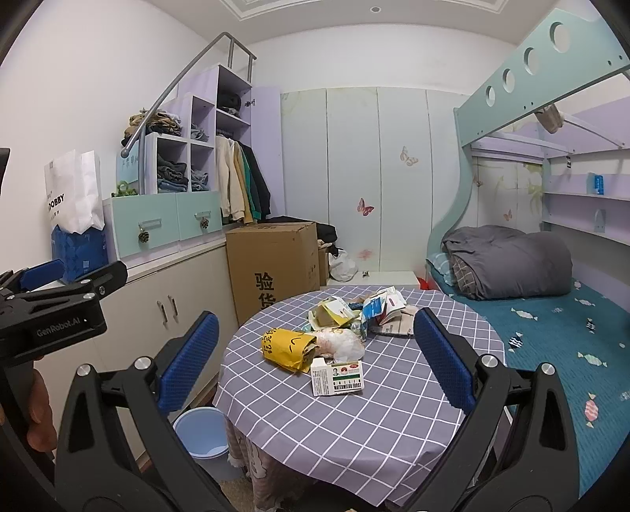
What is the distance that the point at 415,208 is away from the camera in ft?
5.53

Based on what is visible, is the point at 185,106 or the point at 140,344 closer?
the point at 140,344

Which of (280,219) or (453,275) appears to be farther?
(280,219)

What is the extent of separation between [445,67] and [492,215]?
1.27 metres

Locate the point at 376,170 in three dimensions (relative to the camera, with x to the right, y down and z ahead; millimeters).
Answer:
(442, -531, 1697)

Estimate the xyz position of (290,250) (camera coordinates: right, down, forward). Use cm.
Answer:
(-12.6, 4.0, 119.1)

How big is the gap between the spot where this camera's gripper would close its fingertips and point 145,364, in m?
0.09

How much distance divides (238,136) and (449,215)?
69.26 inches

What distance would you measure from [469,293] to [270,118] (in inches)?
71.54

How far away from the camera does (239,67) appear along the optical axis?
1719 millimetres

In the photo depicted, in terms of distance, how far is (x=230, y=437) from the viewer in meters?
0.39

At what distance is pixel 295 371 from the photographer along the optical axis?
0.35 m

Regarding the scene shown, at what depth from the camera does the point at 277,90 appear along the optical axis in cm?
165.5

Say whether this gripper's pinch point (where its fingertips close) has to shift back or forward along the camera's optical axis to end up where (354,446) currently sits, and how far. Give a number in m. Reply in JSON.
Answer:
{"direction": "forward", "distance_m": 0.078}

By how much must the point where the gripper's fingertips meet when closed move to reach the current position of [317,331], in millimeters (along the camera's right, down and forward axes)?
(1, 119, 275)

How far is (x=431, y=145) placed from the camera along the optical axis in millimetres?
1567

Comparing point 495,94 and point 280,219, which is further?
point 280,219

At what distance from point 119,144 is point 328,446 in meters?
1.51

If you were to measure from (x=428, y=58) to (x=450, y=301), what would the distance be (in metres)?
1.97

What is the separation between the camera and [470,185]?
152.8 centimetres

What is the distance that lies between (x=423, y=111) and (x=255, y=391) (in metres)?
1.95

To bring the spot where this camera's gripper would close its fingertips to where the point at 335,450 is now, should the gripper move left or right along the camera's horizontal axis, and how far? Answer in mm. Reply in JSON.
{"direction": "right", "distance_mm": 21}

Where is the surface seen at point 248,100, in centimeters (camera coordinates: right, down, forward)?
(-55.8, -116.3, 169.2)

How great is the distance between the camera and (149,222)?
0.86 m

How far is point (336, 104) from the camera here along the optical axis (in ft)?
5.44

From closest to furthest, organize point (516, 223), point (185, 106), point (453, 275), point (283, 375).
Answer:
point (283, 375) → point (185, 106) → point (453, 275) → point (516, 223)

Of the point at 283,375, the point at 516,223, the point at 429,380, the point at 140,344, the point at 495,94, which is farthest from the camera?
the point at 516,223
